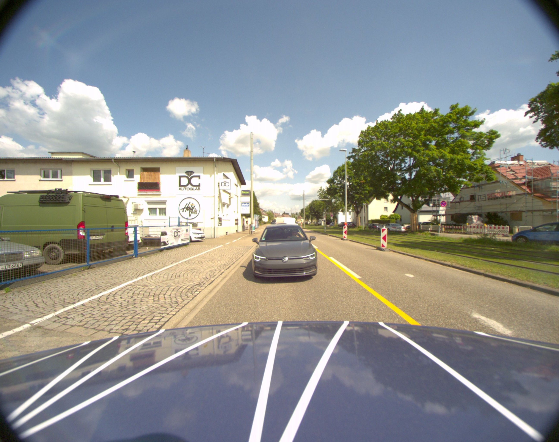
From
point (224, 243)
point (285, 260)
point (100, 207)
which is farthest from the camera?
point (224, 243)

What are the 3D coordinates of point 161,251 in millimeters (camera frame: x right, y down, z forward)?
(-5882, 1386, 9661)

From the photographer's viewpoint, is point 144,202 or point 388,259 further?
point 144,202

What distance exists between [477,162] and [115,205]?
27.0 m

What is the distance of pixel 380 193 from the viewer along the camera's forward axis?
2452 centimetres

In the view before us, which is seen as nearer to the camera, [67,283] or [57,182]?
[67,283]

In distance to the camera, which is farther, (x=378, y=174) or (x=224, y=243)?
(x=378, y=174)

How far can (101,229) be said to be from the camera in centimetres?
742

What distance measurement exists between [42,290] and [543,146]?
21.5 m

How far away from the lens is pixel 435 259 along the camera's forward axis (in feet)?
26.6

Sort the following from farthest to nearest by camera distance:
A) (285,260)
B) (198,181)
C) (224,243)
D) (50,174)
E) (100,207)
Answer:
(50,174) → (198,181) → (224,243) → (100,207) → (285,260)

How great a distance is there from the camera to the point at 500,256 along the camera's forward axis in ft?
30.5

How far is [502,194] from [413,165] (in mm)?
13852

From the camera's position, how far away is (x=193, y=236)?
1419cm

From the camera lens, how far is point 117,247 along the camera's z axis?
7.13m

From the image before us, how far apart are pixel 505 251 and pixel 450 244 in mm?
3425

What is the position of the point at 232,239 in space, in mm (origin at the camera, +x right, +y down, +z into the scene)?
(-4410, 1462, 17905)

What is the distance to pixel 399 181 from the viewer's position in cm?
2531

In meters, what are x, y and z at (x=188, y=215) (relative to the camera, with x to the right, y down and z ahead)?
(-8.39, -0.66, 17.90)

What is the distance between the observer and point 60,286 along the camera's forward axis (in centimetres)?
495

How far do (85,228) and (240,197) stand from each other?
21.2m

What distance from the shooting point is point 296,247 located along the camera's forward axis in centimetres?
567

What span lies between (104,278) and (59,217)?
3.12 m
